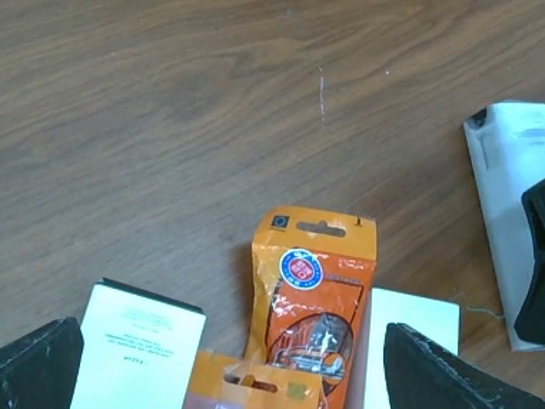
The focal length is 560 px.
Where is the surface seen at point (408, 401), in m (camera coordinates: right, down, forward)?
(0.030, 0.044, 0.122)

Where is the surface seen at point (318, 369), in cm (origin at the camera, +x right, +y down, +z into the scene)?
(2.4, 8.7, 28.8)

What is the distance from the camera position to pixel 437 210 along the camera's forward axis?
1.260 ft

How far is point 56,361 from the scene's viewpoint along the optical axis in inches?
4.99

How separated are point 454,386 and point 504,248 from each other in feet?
1.020

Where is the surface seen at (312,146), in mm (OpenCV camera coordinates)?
(26, -37, 367)

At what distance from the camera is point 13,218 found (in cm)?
29.4

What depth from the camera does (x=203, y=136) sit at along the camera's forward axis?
345mm

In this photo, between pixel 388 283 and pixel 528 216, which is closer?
pixel 528 216

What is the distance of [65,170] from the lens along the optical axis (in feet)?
1.019

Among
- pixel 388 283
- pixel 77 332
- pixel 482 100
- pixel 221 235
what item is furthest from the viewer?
pixel 482 100

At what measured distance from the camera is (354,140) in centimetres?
38.0

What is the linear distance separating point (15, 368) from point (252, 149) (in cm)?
25.9

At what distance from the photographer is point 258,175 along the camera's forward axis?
1.143 ft

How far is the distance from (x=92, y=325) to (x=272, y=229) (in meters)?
0.107

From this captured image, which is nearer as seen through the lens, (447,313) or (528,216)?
(528,216)

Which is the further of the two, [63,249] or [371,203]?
[371,203]

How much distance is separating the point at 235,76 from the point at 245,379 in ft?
0.630

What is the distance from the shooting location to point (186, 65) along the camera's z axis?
0.356 meters

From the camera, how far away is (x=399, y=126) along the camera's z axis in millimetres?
396

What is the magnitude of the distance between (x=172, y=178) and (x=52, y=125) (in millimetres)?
73

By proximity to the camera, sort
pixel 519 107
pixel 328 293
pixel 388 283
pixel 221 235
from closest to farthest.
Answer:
pixel 328 293 → pixel 221 235 → pixel 388 283 → pixel 519 107

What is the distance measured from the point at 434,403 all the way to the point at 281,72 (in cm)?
30.1
